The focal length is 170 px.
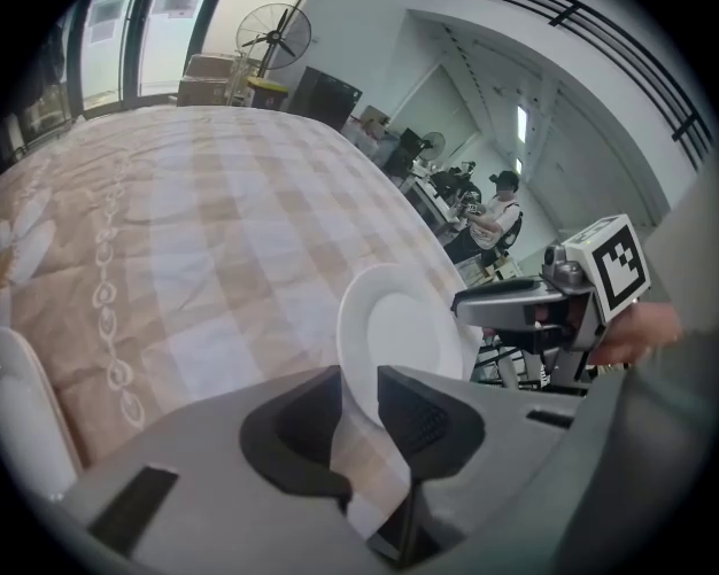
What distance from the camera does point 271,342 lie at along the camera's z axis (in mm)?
96

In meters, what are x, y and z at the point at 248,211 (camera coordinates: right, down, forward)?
(-0.094, -0.064, 0.123)

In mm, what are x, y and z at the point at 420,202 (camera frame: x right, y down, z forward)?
(673, -922, 1704)

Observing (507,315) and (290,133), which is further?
(290,133)

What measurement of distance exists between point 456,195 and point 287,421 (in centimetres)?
351.8

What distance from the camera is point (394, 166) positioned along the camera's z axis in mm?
2894

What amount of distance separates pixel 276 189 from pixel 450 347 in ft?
0.797

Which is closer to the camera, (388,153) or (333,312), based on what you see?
(333,312)

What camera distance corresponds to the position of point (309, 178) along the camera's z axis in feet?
0.607

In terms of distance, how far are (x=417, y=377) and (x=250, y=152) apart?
0.912 ft

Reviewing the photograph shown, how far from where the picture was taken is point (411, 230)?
0.852ft

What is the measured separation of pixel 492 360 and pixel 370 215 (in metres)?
1.443

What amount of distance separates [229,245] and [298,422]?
120 mm

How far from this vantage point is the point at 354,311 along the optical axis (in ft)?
0.432

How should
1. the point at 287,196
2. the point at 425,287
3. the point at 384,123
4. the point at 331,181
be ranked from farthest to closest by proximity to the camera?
the point at 384,123 > the point at 331,181 > the point at 425,287 > the point at 287,196

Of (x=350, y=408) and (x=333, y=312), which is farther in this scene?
(x=333, y=312)

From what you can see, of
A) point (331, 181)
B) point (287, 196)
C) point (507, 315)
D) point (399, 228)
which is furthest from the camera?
point (399, 228)

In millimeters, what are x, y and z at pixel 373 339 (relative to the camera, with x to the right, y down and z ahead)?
(12, 42, 138)

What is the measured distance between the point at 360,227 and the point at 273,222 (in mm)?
95

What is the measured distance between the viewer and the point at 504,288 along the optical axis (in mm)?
142

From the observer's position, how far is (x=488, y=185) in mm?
3851

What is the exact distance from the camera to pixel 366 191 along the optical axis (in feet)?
0.801

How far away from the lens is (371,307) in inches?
5.72
